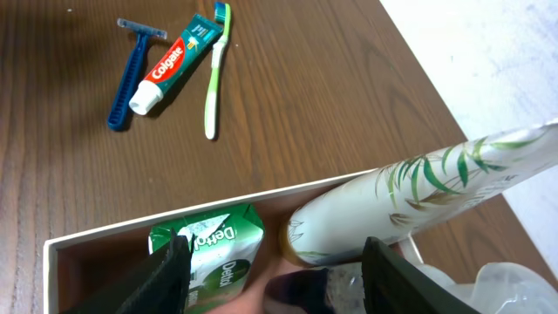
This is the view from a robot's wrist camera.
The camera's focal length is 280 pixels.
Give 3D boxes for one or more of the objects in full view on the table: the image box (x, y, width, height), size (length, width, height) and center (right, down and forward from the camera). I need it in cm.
blue razor: [107, 18, 60, 113]; [10.8, 4.5, 1.6]; [-13.9, -7.5, 24.6] cm
toothpaste tube: [129, 14, 93, 101]; [13.8, 3.0, 2.1]; [-9.6, -9.1, 27.0] cm

